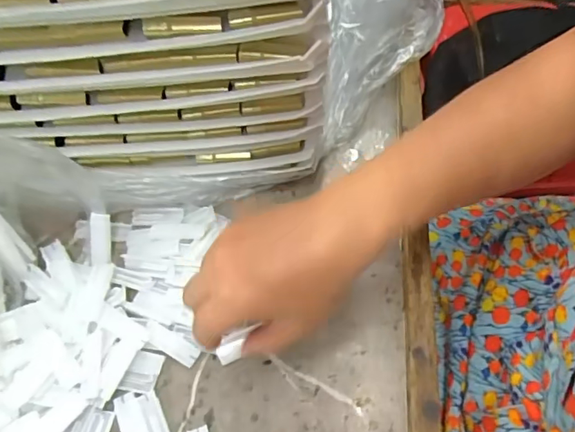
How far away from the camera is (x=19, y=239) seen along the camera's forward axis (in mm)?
378

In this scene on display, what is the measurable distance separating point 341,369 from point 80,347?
0.17 metres

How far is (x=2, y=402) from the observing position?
334 mm

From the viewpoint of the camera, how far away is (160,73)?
308 millimetres

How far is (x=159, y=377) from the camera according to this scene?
0.35 meters

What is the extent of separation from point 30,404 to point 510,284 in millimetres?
353

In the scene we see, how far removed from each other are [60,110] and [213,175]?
10.7cm

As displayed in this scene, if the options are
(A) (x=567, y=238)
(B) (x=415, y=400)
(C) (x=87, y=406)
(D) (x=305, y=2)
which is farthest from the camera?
(A) (x=567, y=238)

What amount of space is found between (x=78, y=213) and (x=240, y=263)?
200 mm

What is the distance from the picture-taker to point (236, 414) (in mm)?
339

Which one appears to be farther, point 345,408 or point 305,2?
point 345,408

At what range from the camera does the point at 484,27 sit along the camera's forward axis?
636 mm

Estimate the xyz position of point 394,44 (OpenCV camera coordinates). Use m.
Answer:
(0.093, -0.145, 0.420)

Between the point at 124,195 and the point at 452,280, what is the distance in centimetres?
27.9

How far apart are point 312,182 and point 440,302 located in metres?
0.16

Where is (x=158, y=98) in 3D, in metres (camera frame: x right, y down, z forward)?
(-0.077, -0.072, 0.324)

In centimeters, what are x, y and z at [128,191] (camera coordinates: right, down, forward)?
(-11.4, -1.7, 38.9)

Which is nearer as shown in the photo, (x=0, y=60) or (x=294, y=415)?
(x=0, y=60)

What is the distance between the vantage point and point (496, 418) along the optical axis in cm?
33.6

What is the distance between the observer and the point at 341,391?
33.7 centimetres

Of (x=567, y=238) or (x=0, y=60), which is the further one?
(x=567, y=238)

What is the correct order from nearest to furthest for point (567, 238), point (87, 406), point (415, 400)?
point (415, 400)
point (87, 406)
point (567, 238)

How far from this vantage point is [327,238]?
271 millimetres
